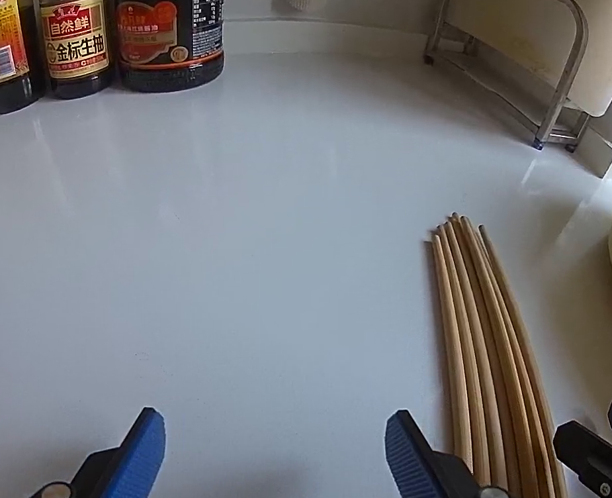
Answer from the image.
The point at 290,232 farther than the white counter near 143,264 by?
29 mm

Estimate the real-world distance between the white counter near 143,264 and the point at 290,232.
79 mm

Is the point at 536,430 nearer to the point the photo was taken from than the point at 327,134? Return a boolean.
True

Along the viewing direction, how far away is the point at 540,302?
213 mm

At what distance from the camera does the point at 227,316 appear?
175 mm

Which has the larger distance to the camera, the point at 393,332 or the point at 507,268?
The point at 507,268

